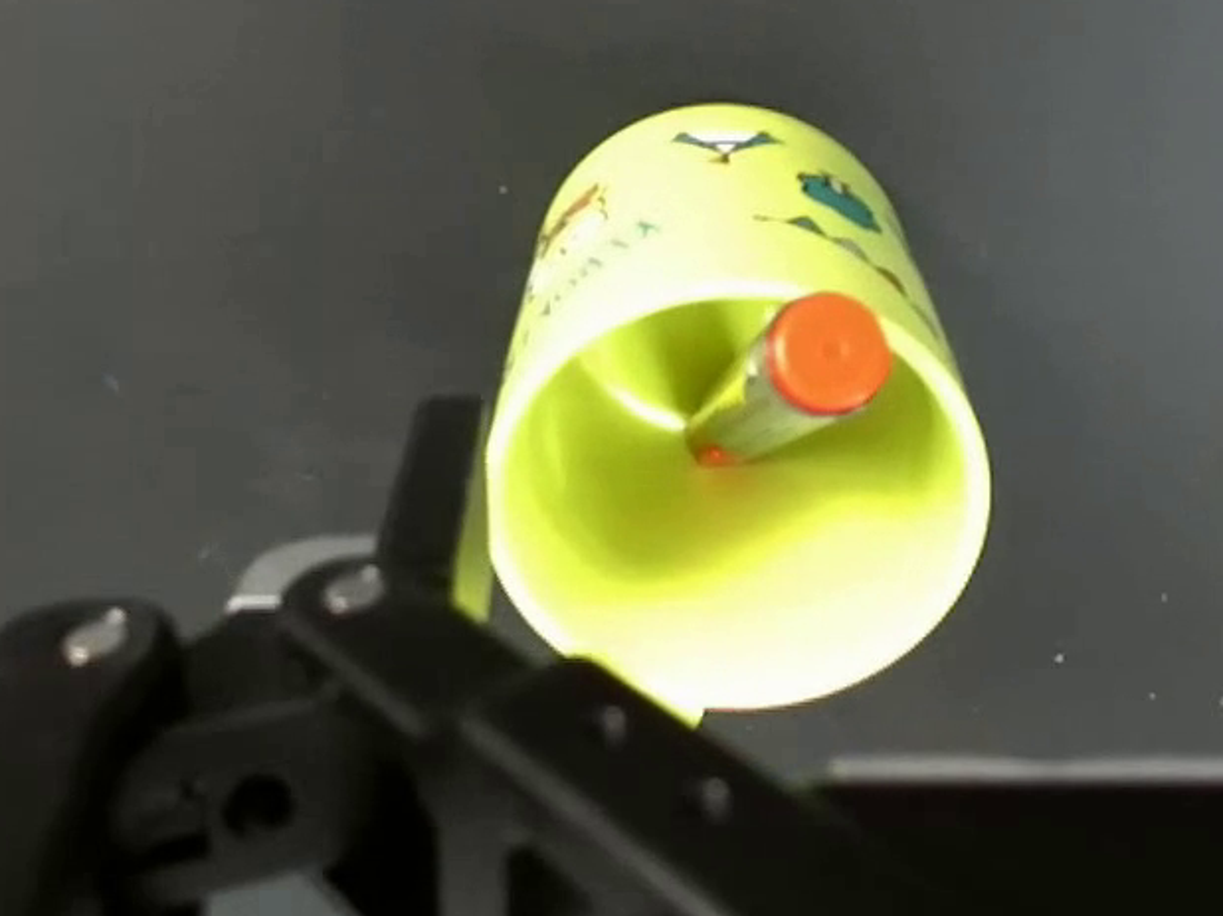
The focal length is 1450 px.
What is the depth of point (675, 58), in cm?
31.7
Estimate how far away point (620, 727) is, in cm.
9.2
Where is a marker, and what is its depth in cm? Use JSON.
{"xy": [806, 378], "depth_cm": 21.3}
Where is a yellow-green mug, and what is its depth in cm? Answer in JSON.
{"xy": [743, 582], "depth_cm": 29.0}
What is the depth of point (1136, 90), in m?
0.316
